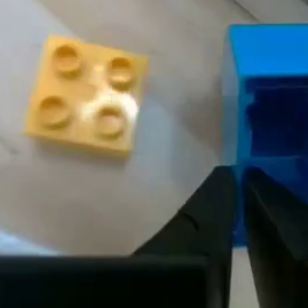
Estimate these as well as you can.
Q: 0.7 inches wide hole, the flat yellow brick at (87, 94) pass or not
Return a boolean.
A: false
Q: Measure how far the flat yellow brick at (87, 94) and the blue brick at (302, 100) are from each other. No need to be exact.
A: As the crow flies, the flat yellow brick at (87, 94) to the blue brick at (302, 100) is 3 inches.
